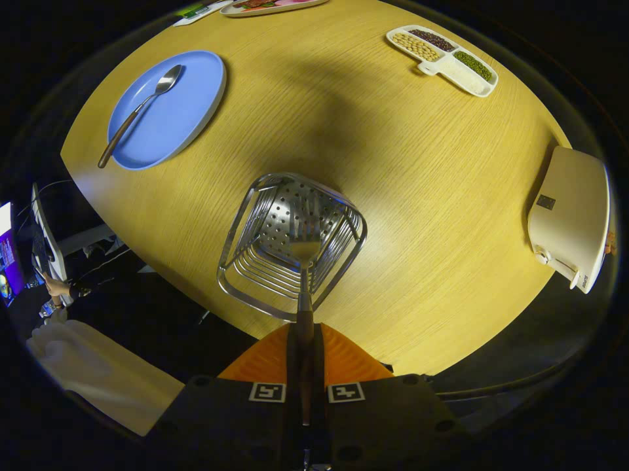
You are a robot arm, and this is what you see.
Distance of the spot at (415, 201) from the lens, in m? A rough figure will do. about 0.21 m
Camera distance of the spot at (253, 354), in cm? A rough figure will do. about 9 cm
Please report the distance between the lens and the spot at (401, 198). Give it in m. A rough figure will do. about 0.21 m
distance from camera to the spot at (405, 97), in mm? about 171 mm
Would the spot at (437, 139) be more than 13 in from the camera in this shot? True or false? false
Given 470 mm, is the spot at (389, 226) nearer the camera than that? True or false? true
